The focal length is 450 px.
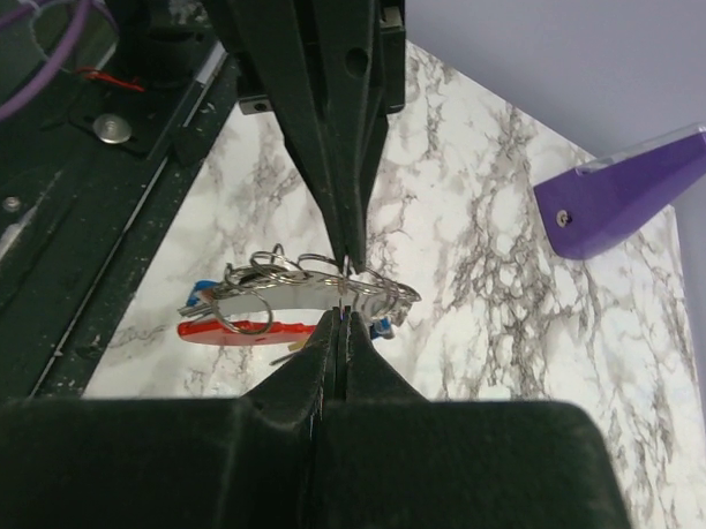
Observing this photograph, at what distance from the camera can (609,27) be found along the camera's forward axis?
1.903 ft

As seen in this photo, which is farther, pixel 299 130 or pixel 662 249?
pixel 662 249

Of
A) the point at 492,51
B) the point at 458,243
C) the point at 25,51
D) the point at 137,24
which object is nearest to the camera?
the point at 137,24

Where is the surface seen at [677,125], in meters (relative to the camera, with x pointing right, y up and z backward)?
(0.498, 0.214, -0.676)

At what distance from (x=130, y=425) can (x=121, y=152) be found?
426 mm

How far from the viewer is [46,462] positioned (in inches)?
1.26

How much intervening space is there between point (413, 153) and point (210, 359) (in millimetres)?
335

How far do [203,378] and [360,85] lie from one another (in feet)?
0.928

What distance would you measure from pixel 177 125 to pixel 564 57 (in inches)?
20.91

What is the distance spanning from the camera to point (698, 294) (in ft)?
2.232

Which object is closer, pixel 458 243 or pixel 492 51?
pixel 458 243

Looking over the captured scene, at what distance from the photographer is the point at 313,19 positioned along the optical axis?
0.149 m

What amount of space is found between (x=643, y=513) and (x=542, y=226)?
13.93 inches

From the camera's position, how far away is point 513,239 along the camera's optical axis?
1.864 ft

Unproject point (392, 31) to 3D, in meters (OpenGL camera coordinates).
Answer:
(0.016, 0.093, -0.179)

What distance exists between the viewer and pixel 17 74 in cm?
38.4

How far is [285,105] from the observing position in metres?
0.160

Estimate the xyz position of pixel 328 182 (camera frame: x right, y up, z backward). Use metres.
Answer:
(-0.009, 0.031, -0.172)

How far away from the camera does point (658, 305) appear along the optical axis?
64.7cm

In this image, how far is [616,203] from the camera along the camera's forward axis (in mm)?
520

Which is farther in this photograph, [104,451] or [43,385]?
[43,385]

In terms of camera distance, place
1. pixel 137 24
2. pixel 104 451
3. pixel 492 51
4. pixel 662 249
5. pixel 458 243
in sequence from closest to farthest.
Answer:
pixel 104 451 < pixel 137 24 < pixel 458 243 < pixel 492 51 < pixel 662 249

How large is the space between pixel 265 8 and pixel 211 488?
14.6 centimetres
